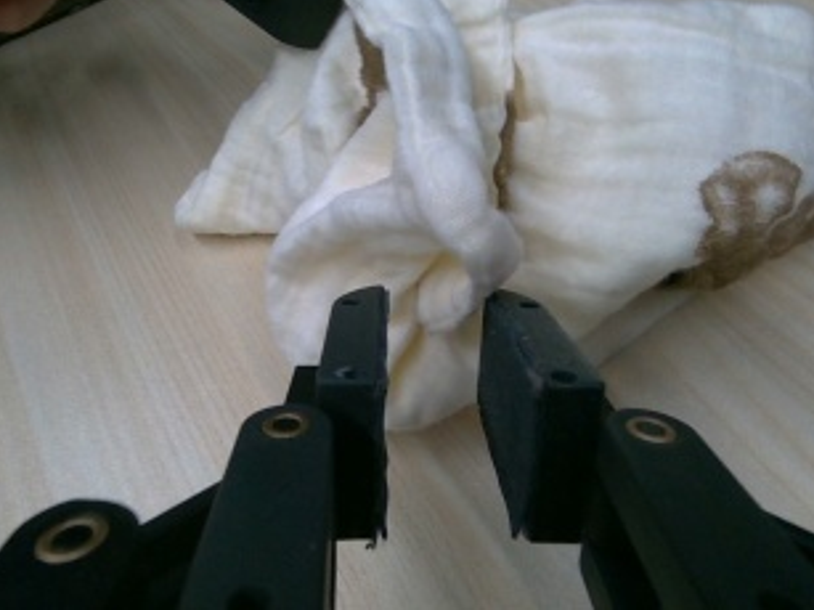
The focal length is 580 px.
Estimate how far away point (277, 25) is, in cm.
15.5
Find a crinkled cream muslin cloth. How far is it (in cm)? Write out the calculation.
Position in the image: (584, 152)
Opposite edges: (269, 282), (749, 6)
Apparent size = sqrt((749 - 269)**2 + (282 - 6)**2) = 554 px
Physical size ~ 11.5 cm
Distance from the camera = focal length * physical size / apparent size = 580 * 11.5 / 554 = 12.0 cm
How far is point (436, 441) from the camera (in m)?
0.142
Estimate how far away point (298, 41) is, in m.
0.157
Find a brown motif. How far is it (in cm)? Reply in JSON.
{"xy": [762, 224], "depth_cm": 11.4}
